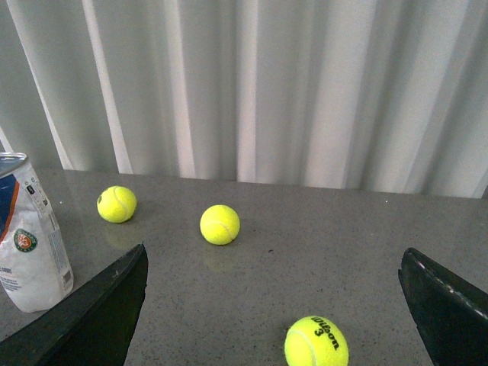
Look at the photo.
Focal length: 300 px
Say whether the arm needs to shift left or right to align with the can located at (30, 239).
left
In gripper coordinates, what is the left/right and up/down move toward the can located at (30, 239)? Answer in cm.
24.9 to the left and 15.0 down
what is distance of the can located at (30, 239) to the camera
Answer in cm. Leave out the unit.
33.7
